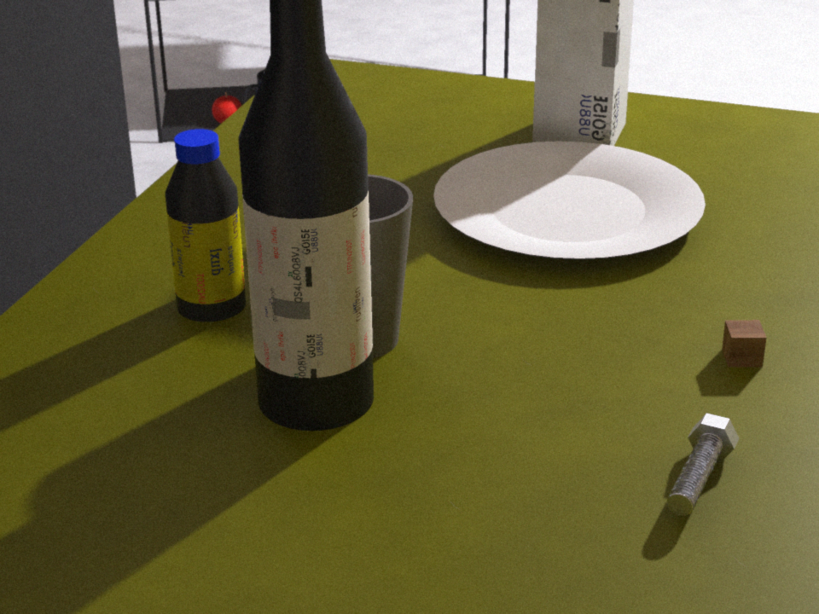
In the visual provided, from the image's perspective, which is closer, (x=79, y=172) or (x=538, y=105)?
(x=538, y=105)

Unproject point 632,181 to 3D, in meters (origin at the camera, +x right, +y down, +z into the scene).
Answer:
(0.188, -0.106, 1.216)

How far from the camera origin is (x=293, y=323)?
2.877 feet

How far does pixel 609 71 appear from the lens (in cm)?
124.2

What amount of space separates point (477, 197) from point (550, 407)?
30.0 cm

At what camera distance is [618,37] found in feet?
4.053

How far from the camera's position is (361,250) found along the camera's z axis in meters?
0.873

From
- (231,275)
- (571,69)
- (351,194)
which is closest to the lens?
(351,194)

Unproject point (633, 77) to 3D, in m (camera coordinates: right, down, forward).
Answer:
(0.495, -0.508, 3.190)

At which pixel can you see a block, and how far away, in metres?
(744, 343), 0.966 metres

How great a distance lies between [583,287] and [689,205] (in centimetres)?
14.6

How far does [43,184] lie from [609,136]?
59.5 cm

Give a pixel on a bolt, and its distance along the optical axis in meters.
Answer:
(701, 460), 0.850 meters

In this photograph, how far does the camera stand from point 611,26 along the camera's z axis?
1.222 metres

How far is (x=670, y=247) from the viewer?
112.7 centimetres

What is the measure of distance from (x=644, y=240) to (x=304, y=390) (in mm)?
341

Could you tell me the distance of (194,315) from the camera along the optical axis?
3.392 ft

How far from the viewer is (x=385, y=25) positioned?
3510mm

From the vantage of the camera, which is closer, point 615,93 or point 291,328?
point 291,328
